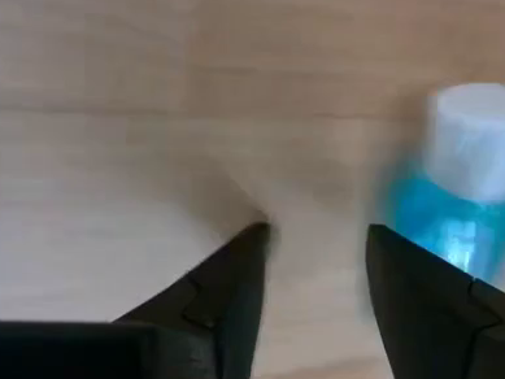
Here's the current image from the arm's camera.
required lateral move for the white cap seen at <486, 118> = right
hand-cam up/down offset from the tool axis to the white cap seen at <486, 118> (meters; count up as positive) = 0.03
